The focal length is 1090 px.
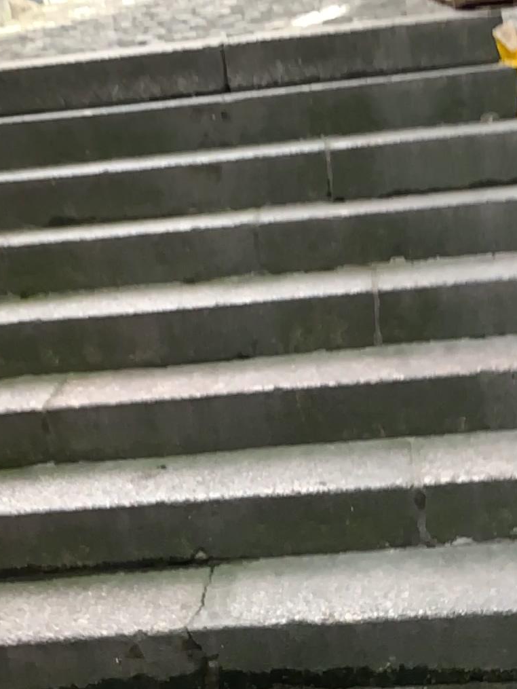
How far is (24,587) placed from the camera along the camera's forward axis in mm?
2450

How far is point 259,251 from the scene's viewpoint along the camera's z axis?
324cm

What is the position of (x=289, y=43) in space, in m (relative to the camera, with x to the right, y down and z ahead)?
(0.11, -1.03, 3.84)

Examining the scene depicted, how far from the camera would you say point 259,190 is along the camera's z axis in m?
3.50

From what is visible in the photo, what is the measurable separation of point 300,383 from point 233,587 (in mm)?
627

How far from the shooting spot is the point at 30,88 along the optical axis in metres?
3.99

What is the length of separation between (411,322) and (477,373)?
0.91ft

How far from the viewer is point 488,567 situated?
2313 millimetres

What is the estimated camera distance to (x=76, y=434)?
9.09ft

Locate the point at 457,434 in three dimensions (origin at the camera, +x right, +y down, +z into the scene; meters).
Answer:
(0.48, 0.22, 2.62)

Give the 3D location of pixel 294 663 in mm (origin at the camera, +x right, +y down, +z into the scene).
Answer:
(75, 660, 2214)

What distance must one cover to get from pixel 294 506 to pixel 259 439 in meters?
0.27

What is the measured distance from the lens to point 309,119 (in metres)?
3.76

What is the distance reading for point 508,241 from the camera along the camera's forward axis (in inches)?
121

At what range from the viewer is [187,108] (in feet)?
12.6
